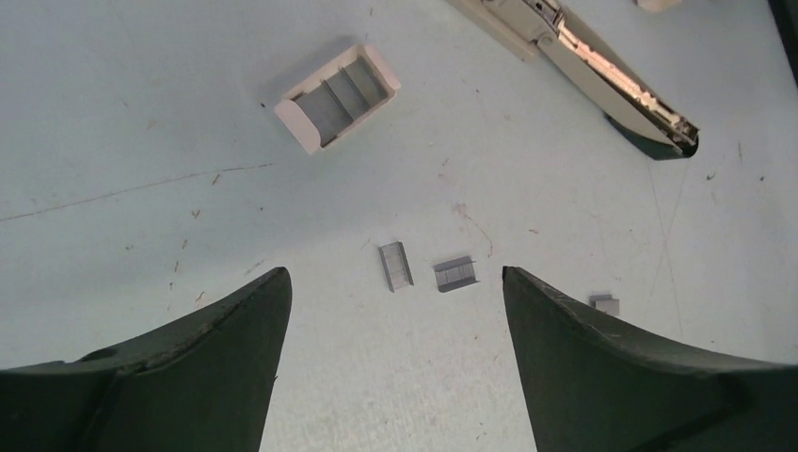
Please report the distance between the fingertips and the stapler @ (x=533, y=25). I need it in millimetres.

roughly 191 mm

